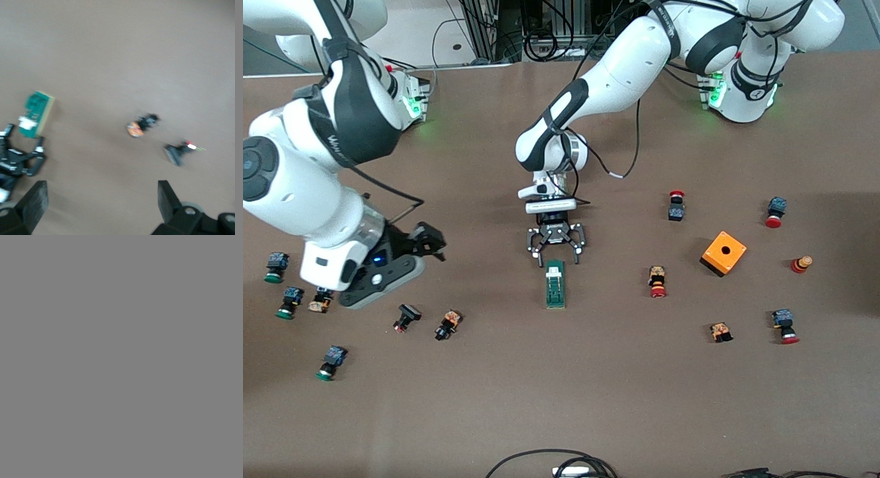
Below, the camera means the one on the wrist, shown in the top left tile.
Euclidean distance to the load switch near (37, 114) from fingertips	37.5 cm.
